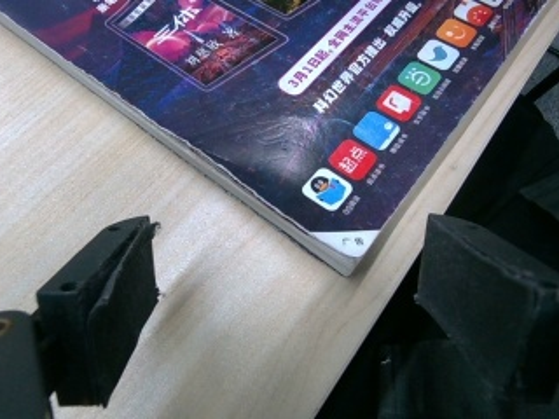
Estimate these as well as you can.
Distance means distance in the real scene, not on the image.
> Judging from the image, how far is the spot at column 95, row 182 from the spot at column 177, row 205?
around 3.1 centimetres
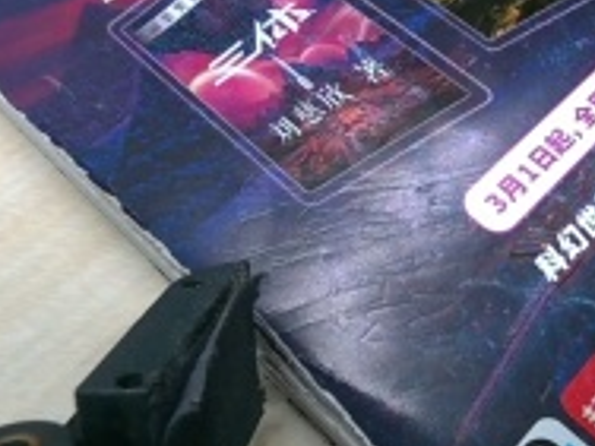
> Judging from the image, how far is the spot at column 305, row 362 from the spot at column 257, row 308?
around 1.2 centimetres
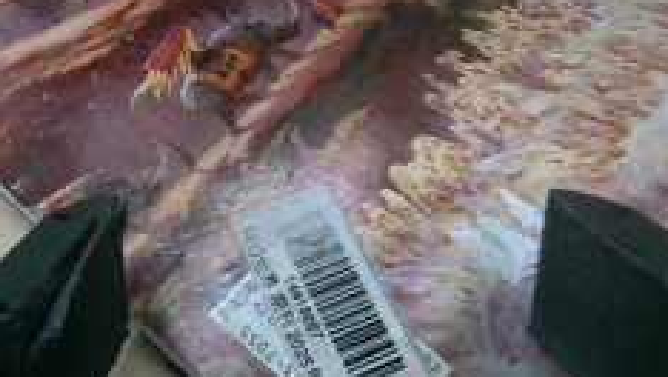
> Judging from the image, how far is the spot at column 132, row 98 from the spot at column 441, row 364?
around 7.8 centimetres
